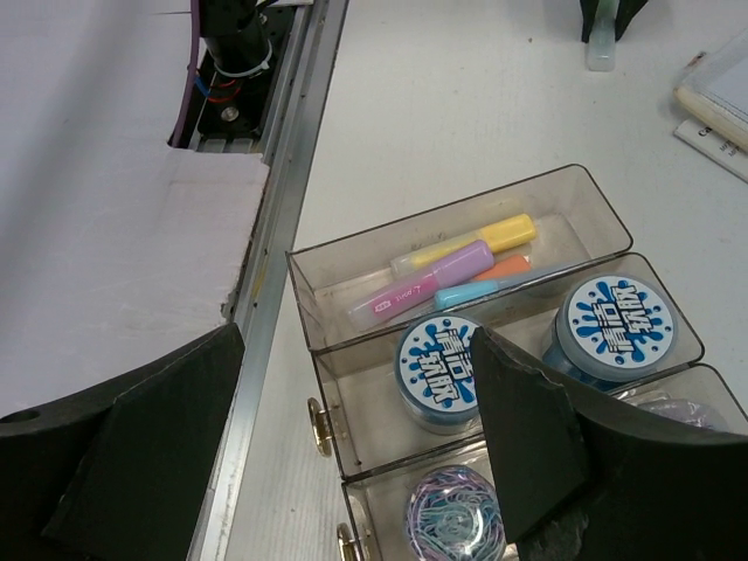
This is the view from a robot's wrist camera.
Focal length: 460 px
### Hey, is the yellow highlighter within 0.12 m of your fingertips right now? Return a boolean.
False

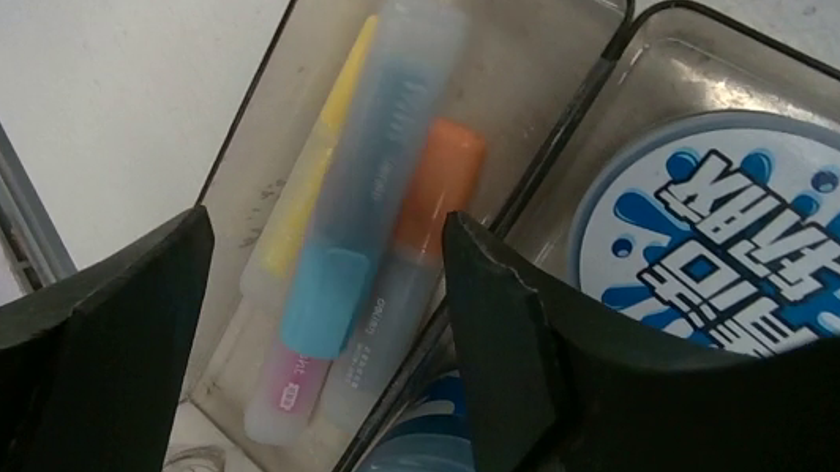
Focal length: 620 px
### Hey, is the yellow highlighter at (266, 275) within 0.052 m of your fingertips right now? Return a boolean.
False

